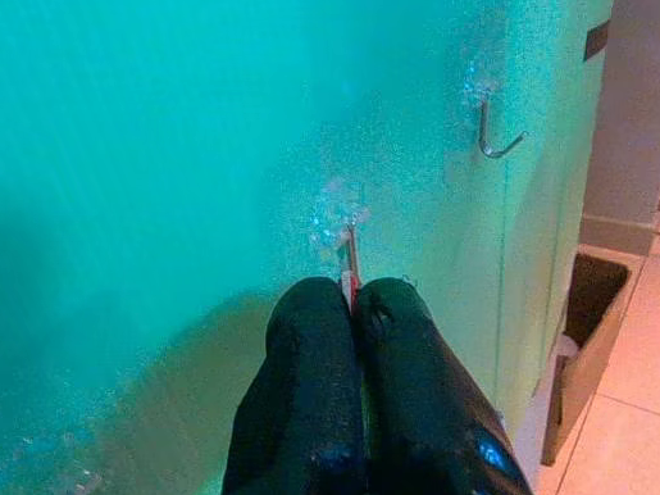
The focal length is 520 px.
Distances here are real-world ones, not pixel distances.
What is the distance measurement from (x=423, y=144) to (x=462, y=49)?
0.039 meters

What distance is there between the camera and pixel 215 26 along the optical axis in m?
0.087

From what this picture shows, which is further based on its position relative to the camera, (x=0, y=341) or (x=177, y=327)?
(x=177, y=327)

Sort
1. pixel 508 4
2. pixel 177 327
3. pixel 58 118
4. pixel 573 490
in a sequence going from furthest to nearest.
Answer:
pixel 573 490 → pixel 508 4 → pixel 177 327 → pixel 58 118

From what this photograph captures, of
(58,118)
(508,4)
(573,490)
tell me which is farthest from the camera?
(573,490)

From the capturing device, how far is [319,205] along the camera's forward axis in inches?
4.86

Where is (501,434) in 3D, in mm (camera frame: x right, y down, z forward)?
(21, 23, 64)

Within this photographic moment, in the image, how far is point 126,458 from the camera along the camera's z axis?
0.091 metres

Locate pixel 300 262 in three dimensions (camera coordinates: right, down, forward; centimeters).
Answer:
(-0.7, 0.3, 12.1)

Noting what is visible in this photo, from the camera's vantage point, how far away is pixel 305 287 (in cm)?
9.5

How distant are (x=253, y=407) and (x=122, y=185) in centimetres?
3.9

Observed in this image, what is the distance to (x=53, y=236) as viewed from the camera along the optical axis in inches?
2.86

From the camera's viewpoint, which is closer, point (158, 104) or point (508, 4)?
point (158, 104)

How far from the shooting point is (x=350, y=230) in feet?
0.445

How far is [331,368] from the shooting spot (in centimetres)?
7.1

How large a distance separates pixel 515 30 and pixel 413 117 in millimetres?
100

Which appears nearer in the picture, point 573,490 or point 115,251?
point 115,251

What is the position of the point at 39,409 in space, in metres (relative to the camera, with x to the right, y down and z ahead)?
(-0.045, 0.025, 0.077)

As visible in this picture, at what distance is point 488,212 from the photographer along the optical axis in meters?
0.251

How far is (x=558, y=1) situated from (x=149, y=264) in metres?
0.270

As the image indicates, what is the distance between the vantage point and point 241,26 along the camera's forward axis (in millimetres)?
92

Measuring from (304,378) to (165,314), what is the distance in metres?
0.034

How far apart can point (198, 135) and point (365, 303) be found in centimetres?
4.0
